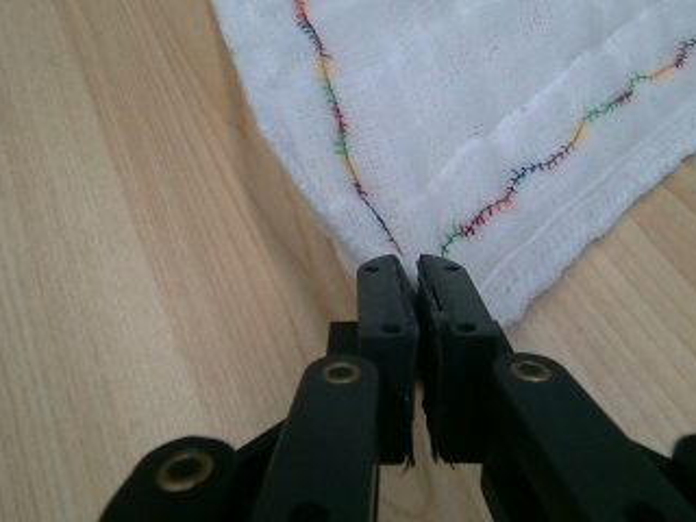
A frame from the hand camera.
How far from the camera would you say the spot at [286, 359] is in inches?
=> 4.7 in
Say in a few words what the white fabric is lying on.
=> A wood-grain surface
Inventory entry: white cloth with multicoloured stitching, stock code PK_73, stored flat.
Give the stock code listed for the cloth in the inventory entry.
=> PK_73
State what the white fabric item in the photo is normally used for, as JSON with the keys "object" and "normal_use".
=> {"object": "white cloth", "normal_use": "wiping, cleaning or drying things"}
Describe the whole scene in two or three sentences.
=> A black gripper with two jaws reaches in from the bottom of the view towards the corner of a white cloth. The cloth has multicoloured stitching running near its edges and lies on a light wood-grain surface. Nothing else is on the visible part of the surface.
